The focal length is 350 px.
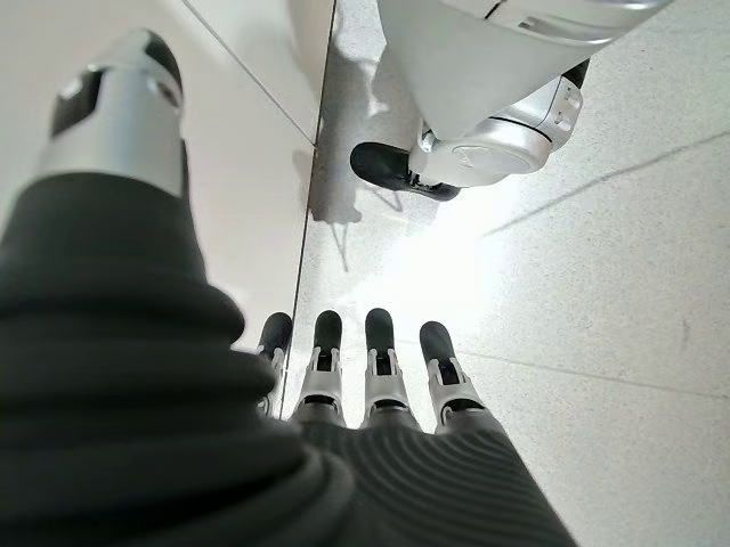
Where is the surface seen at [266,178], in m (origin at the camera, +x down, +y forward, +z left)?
(-0.081, 0.389, 0.081)

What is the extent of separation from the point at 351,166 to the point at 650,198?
49.0 centimetres

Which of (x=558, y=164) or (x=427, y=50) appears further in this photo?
(x=558, y=164)

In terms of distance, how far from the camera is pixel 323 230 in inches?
24.60

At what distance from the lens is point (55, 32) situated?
5.71 inches

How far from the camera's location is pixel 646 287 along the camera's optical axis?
0.606m

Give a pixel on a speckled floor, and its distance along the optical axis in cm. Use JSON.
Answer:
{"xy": [615, 308], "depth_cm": 61.1}

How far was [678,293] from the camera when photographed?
1.975 feet

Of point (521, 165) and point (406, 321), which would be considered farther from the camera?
point (406, 321)

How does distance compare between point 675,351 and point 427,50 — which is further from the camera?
point 675,351

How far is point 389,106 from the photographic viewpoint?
0.610 metres

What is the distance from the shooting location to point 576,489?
24.95 inches

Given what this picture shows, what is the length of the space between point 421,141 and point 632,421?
0.626 m

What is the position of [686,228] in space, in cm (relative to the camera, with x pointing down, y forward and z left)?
(-3.9, 59.7, -56.1)

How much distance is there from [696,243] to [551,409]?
1.178 ft

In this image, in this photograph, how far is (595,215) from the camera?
1.988ft

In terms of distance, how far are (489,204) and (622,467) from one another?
19.84 inches

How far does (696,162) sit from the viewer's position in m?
0.593
